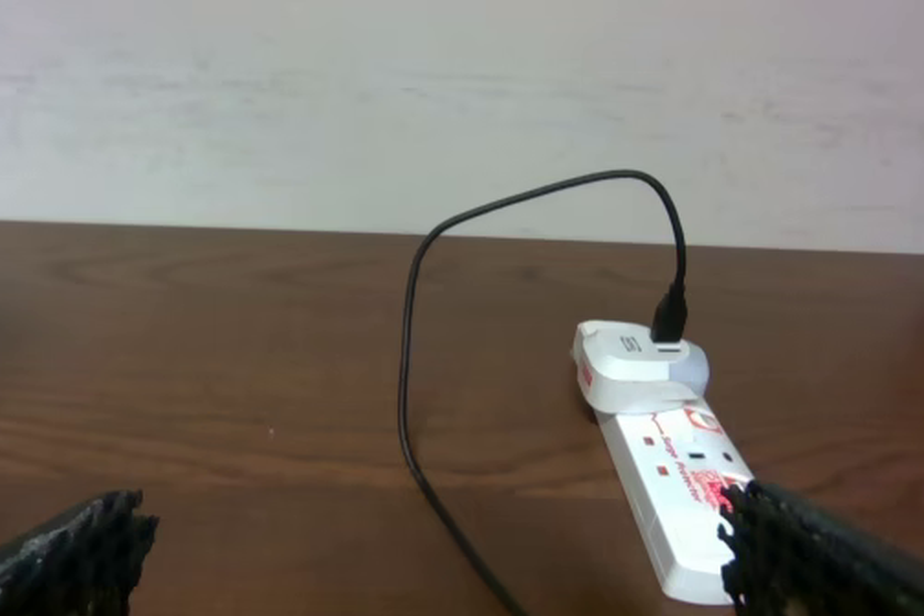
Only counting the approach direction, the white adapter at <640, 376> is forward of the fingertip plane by 22.2 cm.
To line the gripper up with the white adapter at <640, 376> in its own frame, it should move 12.2 cm right and 9.3 cm down.
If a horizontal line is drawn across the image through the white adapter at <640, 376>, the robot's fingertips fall below it.
